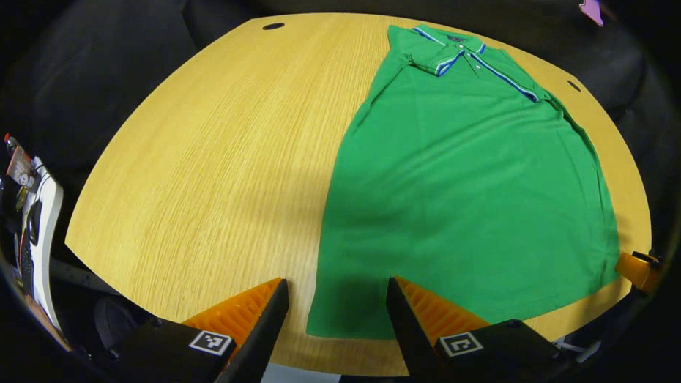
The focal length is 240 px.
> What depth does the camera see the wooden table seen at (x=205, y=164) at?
195 mm
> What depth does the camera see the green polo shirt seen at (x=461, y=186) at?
174 mm
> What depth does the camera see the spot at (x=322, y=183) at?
182 mm
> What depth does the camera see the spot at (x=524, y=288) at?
127 mm
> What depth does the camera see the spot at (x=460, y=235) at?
154 mm
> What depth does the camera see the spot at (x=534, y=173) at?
177 mm
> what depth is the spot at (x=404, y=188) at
175 mm
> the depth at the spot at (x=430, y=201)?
169 mm
